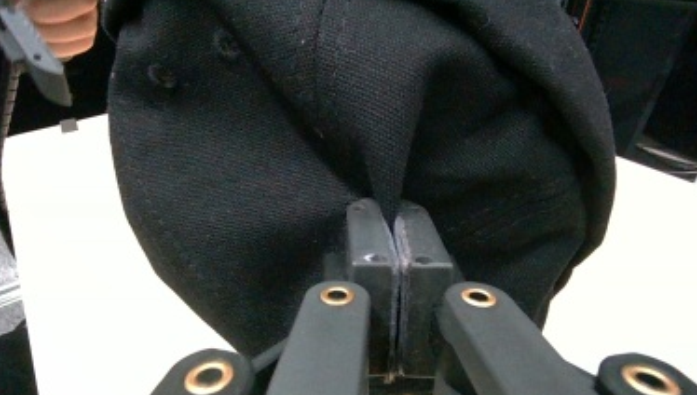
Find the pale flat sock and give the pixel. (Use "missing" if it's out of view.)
missing
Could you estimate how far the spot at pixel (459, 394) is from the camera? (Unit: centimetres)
It's 7 centimeters away.
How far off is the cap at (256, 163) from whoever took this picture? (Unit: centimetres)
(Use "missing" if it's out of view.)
Approximately 12 centimeters.
